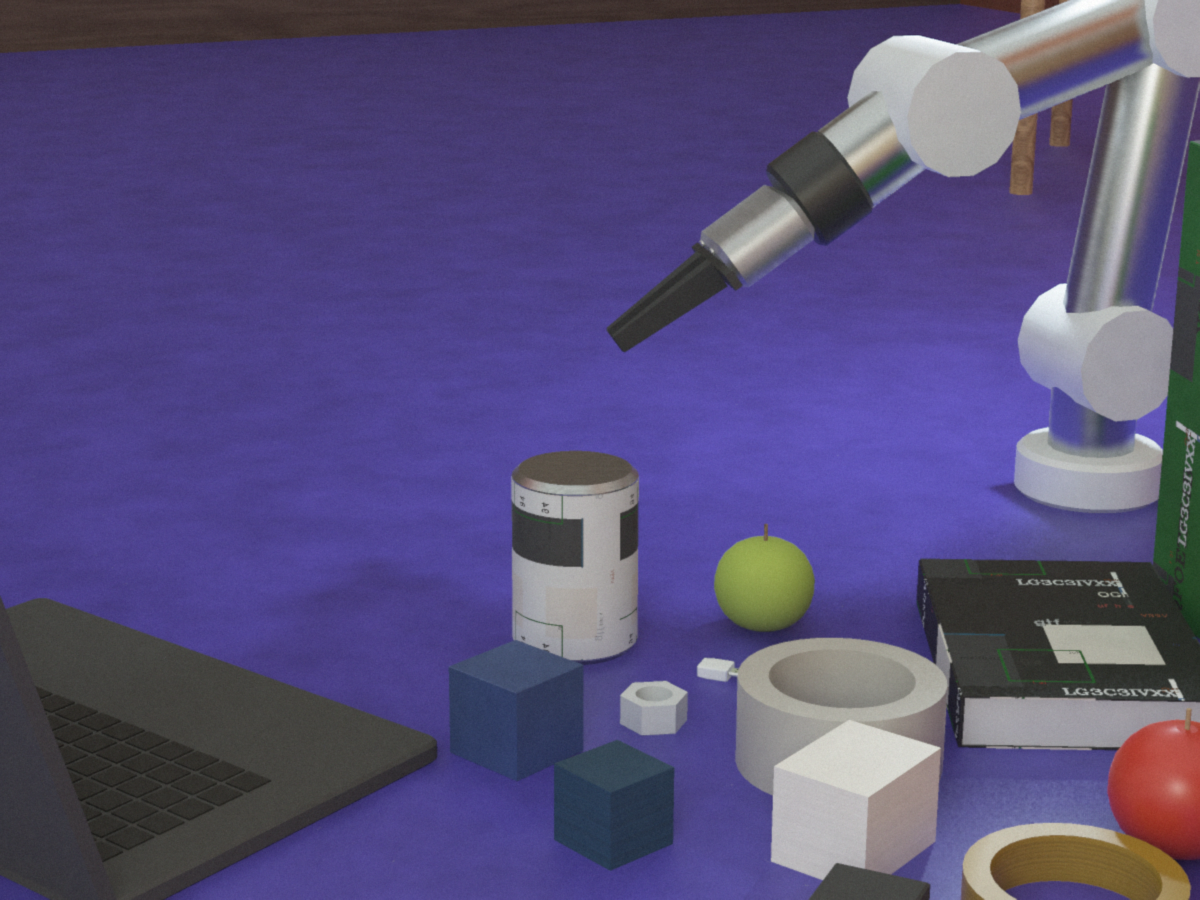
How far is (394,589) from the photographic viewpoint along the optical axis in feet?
4.479

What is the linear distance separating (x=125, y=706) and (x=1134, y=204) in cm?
75.7

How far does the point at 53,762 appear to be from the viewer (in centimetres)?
91.8

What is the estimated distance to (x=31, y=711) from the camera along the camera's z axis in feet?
2.964

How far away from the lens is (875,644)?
1158 millimetres

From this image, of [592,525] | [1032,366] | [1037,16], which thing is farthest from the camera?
[1032,366]

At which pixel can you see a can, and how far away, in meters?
(575, 554), 1.226 meters

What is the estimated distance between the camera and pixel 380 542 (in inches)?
57.01

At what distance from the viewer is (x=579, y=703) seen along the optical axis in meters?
1.130

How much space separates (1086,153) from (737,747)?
1.993 meters

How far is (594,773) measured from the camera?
1024mm

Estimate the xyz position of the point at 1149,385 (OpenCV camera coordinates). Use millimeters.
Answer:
(382, -45, 1497)

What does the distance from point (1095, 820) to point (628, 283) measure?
118.9 centimetres

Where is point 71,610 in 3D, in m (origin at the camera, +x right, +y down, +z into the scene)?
(-0.318, 0.097, 1.297)

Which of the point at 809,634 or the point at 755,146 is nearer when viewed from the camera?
the point at 809,634

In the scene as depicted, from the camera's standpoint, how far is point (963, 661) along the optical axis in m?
1.183

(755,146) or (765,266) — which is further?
(755,146)

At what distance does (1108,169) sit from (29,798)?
2.855 ft
